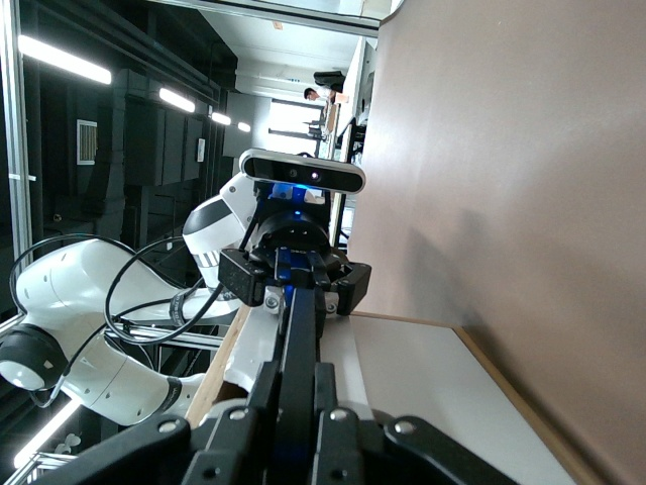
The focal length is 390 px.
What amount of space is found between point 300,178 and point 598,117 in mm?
205

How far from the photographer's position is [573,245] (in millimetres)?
237

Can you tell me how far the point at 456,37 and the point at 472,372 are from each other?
44.6cm

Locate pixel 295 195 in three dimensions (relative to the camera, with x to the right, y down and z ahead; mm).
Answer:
(-25, -41, 328)

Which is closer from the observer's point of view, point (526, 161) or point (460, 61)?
point (526, 161)

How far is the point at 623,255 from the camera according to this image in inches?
7.81

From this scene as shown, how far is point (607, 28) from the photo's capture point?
0.232m

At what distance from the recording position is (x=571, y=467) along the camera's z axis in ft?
0.624

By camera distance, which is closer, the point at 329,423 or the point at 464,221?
the point at 329,423

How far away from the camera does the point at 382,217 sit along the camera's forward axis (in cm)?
88.2

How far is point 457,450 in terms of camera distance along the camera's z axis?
101 mm

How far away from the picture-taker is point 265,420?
0.411 ft

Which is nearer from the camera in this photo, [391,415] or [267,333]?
[391,415]

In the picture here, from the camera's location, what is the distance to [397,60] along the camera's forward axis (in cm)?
96.7

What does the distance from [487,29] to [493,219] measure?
0.721 ft

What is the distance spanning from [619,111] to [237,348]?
25.4cm

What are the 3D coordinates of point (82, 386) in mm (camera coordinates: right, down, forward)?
(-377, 221, 600)

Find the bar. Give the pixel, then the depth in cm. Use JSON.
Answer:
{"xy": [300, 323], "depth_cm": 19.3}
